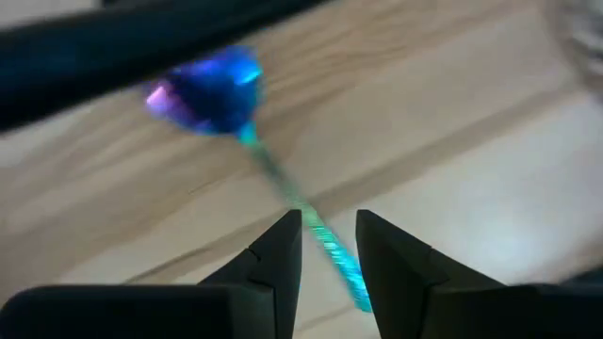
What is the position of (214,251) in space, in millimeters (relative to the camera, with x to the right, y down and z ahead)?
(-55, 49, 188)

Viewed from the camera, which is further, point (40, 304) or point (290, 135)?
point (290, 135)

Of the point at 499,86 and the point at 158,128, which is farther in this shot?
the point at 499,86

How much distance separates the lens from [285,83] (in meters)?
0.154

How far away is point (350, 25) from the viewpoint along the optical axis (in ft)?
0.485

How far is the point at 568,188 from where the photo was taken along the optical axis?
0.217m

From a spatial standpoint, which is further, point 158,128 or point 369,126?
point 369,126

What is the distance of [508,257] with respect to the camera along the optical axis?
0.241m

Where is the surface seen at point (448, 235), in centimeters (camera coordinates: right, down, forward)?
(10.5, 4.6, 22.0)

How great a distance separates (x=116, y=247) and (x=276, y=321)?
6.00 inches

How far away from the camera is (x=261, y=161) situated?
0.556 ft

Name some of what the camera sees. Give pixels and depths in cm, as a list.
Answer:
- handle [320, 235]: 19.9 cm

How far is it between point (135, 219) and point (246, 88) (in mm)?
96

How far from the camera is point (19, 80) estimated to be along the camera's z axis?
0.130 metres

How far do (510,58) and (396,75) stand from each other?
0.067m

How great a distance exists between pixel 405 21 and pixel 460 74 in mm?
45

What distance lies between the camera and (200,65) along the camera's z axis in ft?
0.467

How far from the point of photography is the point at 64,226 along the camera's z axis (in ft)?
0.533
